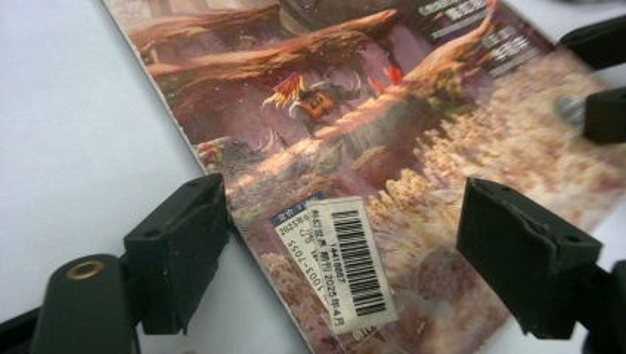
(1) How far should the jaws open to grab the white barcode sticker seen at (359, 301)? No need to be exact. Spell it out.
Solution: eighteen millimetres
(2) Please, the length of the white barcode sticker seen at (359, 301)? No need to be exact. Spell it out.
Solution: thirty-nine millimetres
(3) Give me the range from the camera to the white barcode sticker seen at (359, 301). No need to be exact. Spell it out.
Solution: ninety-two millimetres
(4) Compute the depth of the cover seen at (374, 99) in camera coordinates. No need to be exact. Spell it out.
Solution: one hundred thirty-three millimetres
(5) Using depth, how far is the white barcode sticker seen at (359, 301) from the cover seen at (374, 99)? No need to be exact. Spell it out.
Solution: eighty-one millimetres
